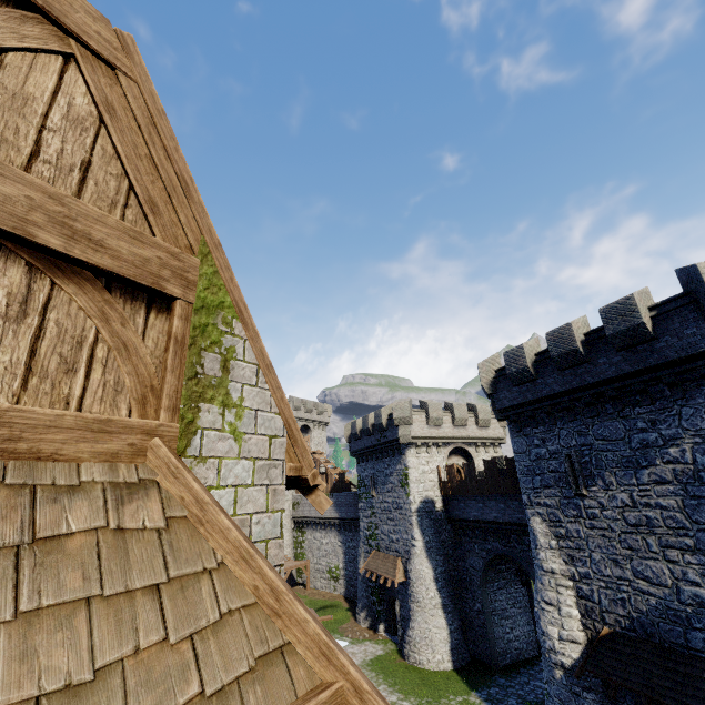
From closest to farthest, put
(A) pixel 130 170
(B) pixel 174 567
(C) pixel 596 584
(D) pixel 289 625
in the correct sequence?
(B) pixel 174 567, (D) pixel 289 625, (A) pixel 130 170, (C) pixel 596 584

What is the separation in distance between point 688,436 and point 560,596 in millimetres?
8599

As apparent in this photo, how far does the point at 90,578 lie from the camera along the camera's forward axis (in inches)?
58.4

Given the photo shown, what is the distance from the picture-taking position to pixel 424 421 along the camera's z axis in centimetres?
2853

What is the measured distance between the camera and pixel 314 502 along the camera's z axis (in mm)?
6570

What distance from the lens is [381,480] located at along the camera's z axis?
30726mm

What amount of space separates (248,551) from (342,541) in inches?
1633

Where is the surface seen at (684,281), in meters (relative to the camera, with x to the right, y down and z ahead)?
(11.44, -2.44, 12.23)

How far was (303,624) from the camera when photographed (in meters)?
1.89

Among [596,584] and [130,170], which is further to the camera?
[596,584]

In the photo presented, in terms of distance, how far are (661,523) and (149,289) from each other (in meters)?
17.1

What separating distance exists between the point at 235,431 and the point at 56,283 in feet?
4.59

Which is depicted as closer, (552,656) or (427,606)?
(552,656)

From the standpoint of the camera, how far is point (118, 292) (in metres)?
2.27

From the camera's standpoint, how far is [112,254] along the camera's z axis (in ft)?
7.25

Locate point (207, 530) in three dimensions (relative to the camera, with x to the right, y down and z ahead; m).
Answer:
(-0.81, 0.99, 1.98)

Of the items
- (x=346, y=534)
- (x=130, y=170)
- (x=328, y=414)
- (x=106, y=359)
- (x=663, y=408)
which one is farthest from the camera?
(x=328, y=414)

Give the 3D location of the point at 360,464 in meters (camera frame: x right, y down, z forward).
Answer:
(0.75, 11.00, 34.79)

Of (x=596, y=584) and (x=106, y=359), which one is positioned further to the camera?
(x=596, y=584)

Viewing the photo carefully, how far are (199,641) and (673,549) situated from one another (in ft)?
54.4

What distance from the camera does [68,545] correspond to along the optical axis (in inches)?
60.5

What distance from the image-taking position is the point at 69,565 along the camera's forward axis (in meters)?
1.48

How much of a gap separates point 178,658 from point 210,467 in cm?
104
